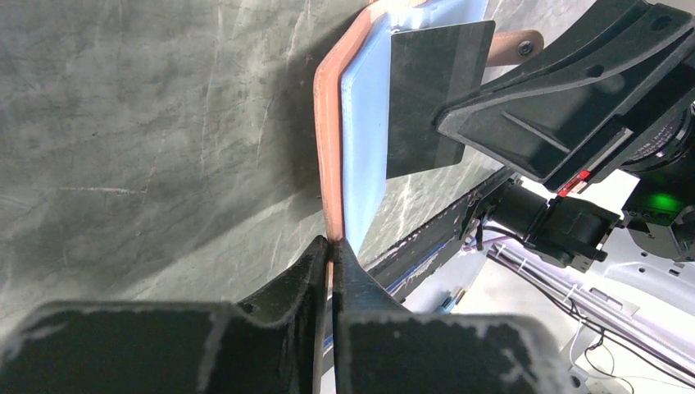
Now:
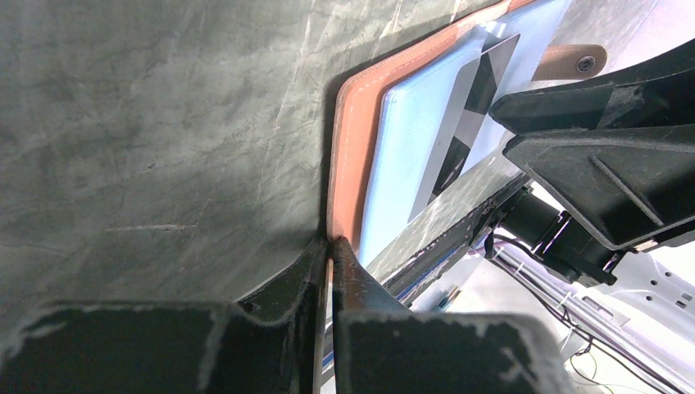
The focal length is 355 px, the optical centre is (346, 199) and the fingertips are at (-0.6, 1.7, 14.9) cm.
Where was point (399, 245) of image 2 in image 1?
[373, 232]
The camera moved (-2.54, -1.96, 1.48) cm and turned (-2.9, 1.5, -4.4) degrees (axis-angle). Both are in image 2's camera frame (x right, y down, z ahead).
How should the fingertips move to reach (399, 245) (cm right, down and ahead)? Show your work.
Same point in image 1: (373, 232)
Lens distortion: small
With the camera's turn undone = (373, 232) rotated by (2.9, -1.5, 4.4) degrees = (362, 216)
Shift in x = 362 - 399 = -37 px
Pixels from centre = 362 - 346 = 16 px
Depth = (focal length * move right - pixels from centre * move ahead) / shift = (355 * (-2.54) - 16 * 1.48) / (-37) = (-901.7 - 23.68) / (-37) = -925.38 / (-37) = 25.0 cm
Right of the camera = (x - centre x) * depth / focal length = (399 - 346) * 25.0 / 355 = 3.7 cm
Down from the camera = (y - centre y) * depth / focal length = (245 - 199) * 25.0 / 355 = 3.2 cm
Offset = (right, down, depth) - fingertips = (3.7, 3.2, 25.0) - (-0.6, 1.7, 14.9) = (4.3, 1.5, 10.1) cm
Between the fingers? no
